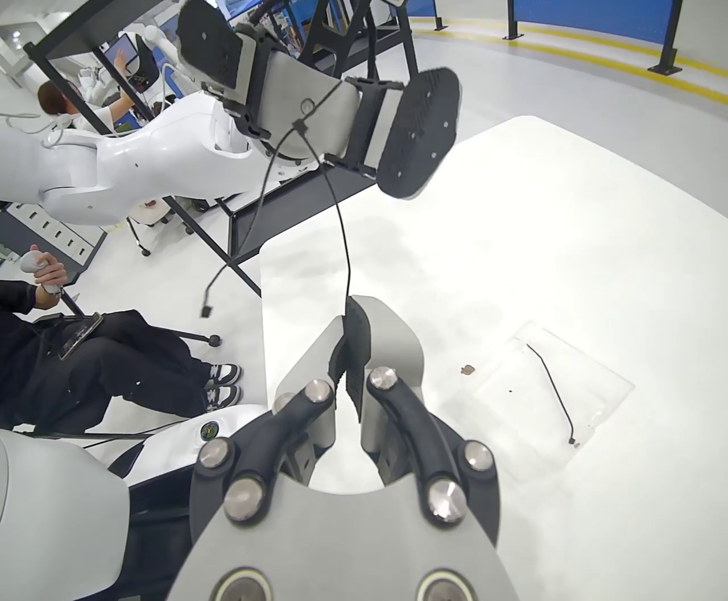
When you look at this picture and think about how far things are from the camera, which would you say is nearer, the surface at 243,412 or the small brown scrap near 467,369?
the small brown scrap near 467,369
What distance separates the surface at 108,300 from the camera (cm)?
~179.1 centimeters
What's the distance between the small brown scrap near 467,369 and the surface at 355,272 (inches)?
~8.3 inches
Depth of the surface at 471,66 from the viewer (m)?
~1.937 meters
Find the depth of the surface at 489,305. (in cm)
~32.2 centimeters
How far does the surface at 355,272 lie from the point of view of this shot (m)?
~0.425 meters
